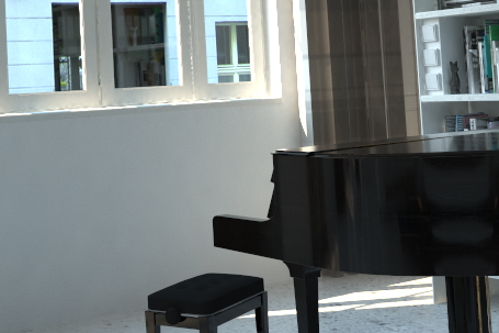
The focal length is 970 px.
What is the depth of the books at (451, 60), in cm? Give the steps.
Edge pixels: (444, 17), (444, 95)
Physical span ~ 35.0 cm
Span in pixels = 95 - 17 = 78 px
Depth = focal length * physical span / span in pixels = 970 * 35.0 / 78 = 435.3 cm
